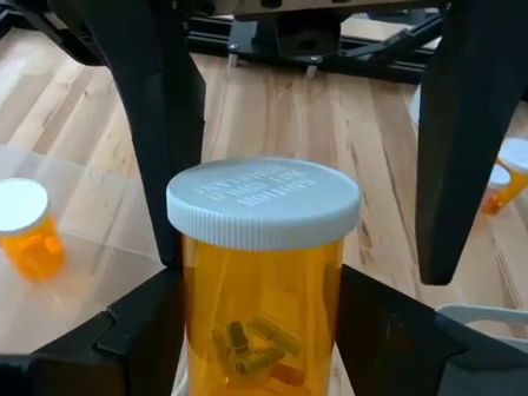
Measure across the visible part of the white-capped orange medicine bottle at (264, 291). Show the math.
Real size ≈ 3.6 cm
Edge pixels: (185, 291), (338, 291)
Size in the image = 338 − 185 = 153 px
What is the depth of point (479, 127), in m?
0.080
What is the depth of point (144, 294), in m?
0.084
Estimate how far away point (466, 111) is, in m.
0.079
